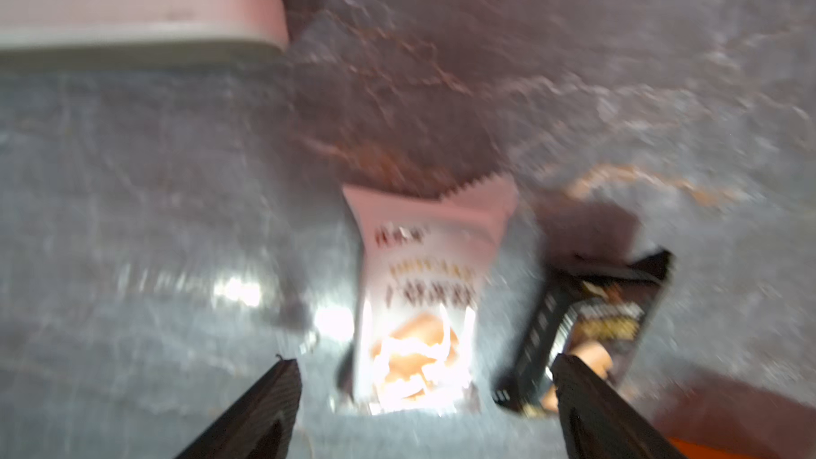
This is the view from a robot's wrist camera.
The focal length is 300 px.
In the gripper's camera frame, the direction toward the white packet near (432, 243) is up.
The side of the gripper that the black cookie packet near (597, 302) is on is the right.
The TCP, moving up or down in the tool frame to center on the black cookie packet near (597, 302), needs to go 0.011 m up.
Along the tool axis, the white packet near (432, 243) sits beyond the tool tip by 0.013 m.
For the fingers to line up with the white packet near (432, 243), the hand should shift 0.001 m to the right.
